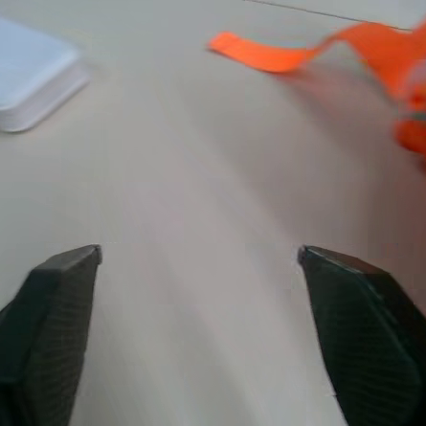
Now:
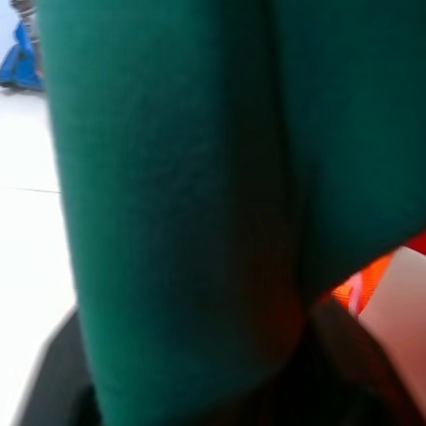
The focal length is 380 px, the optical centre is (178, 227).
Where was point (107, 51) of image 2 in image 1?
out of view
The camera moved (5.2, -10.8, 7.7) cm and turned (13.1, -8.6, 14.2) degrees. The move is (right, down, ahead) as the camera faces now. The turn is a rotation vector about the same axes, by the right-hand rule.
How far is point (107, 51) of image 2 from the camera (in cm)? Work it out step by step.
Same point in image 1: out of view, so can't triangulate
Depth by eye: about 4.9 cm
